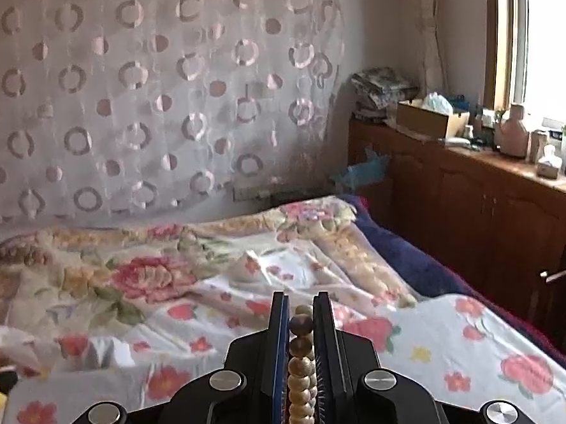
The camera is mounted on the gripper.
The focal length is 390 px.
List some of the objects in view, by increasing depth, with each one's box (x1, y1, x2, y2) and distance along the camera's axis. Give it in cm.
cardboard box: [396, 99, 469, 138], 194.3 cm
blue plastic bag: [331, 146, 390, 192], 205.4 cm

